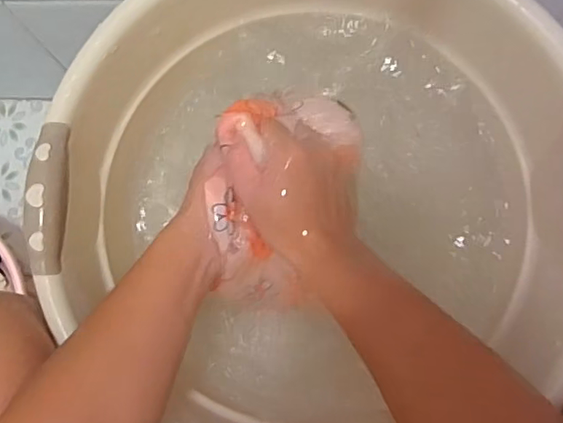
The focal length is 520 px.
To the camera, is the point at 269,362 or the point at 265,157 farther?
the point at 269,362

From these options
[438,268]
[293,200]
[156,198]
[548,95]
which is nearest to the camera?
[293,200]

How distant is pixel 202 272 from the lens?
0.379 metres

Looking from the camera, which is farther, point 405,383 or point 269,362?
point 269,362

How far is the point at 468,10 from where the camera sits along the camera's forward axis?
43.0 centimetres

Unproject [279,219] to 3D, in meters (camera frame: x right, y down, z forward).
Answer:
(-0.003, 0.005, 0.368)

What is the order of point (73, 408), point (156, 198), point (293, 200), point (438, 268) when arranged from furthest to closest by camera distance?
point (156, 198) > point (438, 268) > point (293, 200) > point (73, 408)

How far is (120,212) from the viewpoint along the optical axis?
476 mm

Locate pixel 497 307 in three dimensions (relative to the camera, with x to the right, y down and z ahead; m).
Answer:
(0.169, 0.076, 0.446)

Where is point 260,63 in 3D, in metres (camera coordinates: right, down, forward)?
(-0.022, -0.140, 0.488)

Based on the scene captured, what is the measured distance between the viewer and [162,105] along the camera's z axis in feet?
1.654

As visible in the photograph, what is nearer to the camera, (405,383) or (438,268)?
(405,383)

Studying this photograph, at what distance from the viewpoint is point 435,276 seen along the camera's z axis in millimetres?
470

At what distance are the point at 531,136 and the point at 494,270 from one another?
0.367 feet

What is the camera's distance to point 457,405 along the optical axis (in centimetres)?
30.6

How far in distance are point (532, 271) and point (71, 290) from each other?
0.360m

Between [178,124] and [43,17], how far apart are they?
0.265 meters

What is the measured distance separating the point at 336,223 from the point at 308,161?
0.157 ft

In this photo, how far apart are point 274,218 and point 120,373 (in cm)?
14.5

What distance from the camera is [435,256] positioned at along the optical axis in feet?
1.550

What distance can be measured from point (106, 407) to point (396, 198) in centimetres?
29.6

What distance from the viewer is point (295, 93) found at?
0.423 meters

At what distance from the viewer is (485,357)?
0.313 m
